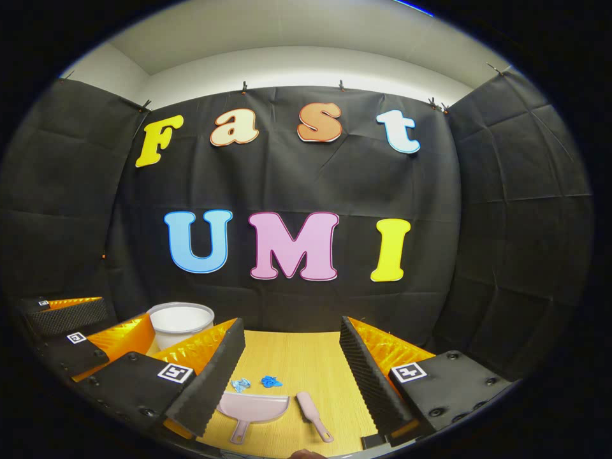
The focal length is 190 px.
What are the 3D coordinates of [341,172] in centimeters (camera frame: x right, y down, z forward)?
(13.0, -23.3, 65.8)

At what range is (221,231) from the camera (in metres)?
0.666

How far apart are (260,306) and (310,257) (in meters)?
0.307

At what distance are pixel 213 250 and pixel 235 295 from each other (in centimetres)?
22.3

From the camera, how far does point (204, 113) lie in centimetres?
59.5

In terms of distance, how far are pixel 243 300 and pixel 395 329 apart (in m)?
0.732

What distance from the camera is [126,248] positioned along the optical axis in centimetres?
63.1

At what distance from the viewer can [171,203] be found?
640mm

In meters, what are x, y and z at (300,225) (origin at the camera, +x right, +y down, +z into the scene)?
(-0.018, -0.016, 0.672)

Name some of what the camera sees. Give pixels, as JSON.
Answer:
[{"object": "pale pink dustpan", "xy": [253, 408]}, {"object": "wooden desktop", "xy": [294, 363]}, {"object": "small broom", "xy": [313, 417]}]

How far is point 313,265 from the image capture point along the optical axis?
0.691 metres

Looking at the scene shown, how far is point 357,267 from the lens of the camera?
2.292 ft

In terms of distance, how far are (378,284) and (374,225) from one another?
0.878 feet

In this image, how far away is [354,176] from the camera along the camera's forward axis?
66.2 cm

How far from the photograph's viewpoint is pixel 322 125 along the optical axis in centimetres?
63.3
